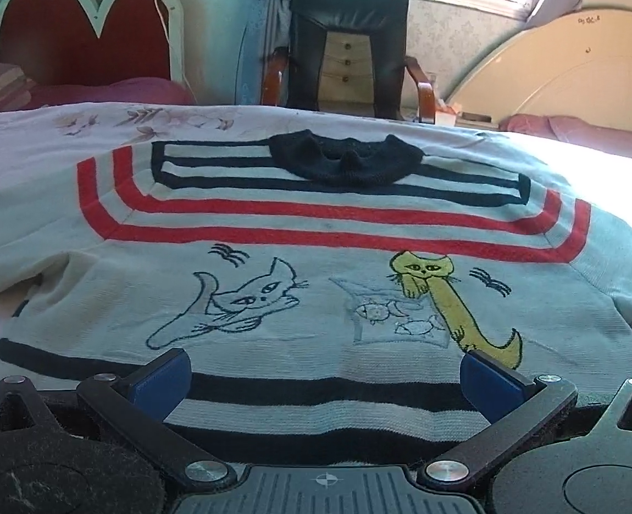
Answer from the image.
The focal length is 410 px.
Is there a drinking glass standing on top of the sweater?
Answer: No, there is no drinking glass on the sweater.
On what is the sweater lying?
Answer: On a pale floral sheet.
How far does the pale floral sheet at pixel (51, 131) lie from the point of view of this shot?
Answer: 0.450 metres.
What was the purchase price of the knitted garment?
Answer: The photo cannot show that.
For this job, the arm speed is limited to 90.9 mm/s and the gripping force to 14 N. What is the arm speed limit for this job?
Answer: 90.9 mm/s.
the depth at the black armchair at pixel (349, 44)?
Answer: Maybe 1.386 metres.
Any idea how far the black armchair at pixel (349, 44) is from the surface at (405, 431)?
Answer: Estimated: 1.487 metres.
